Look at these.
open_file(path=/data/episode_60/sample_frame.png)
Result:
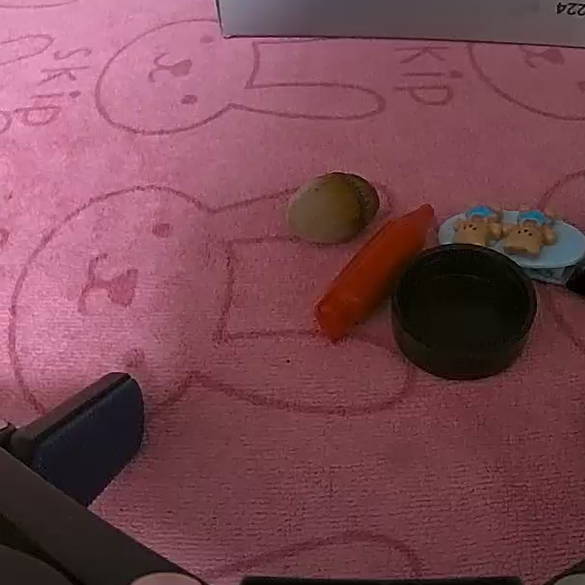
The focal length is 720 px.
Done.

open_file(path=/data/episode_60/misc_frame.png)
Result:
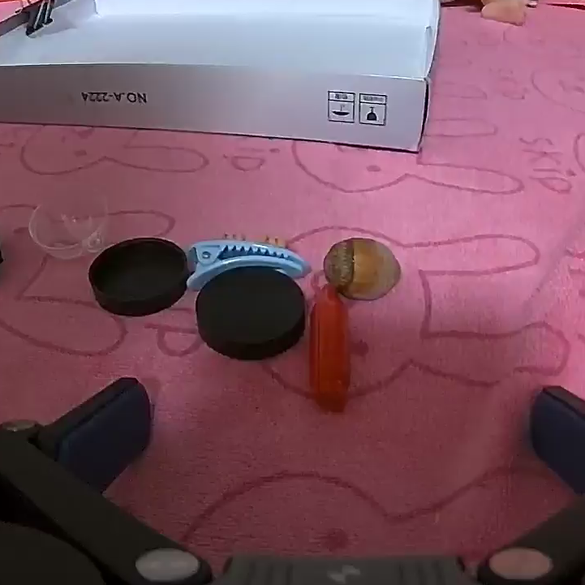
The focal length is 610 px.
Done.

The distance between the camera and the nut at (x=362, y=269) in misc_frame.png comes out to 19.4 cm.
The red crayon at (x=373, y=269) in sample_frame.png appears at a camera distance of 17.5 cm.
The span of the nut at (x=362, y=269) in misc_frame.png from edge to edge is 2.6 cm.
